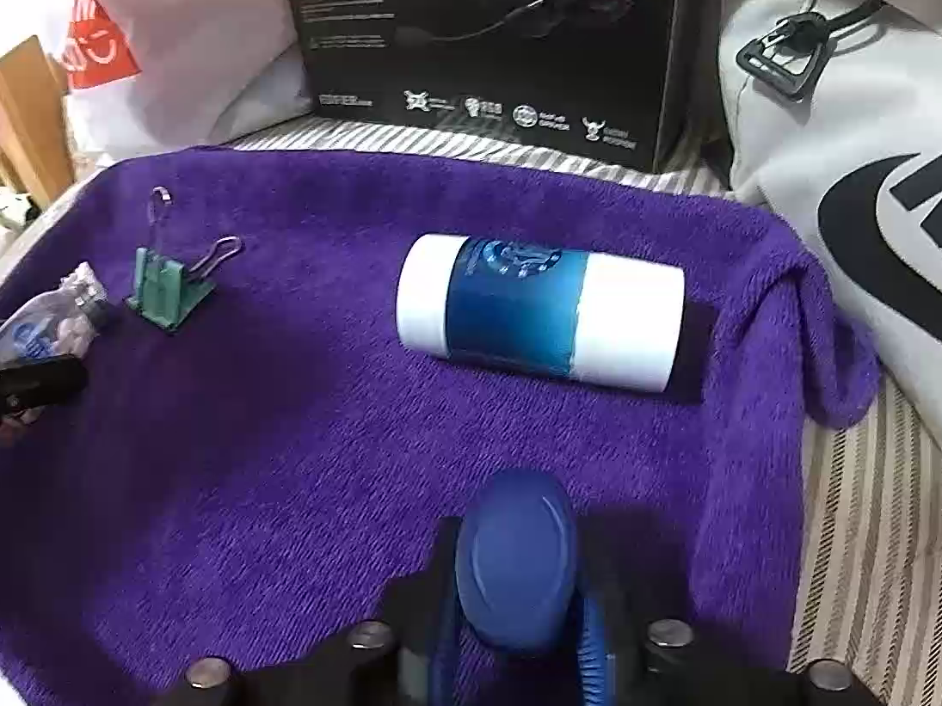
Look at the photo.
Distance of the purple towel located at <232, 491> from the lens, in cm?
13.5 cm

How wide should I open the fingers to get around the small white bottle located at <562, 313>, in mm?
33 mm

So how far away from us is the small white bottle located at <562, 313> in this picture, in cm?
12.9 cm

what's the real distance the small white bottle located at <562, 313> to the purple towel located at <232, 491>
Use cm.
10.4 cm

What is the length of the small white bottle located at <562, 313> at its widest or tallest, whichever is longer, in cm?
7.3 cm

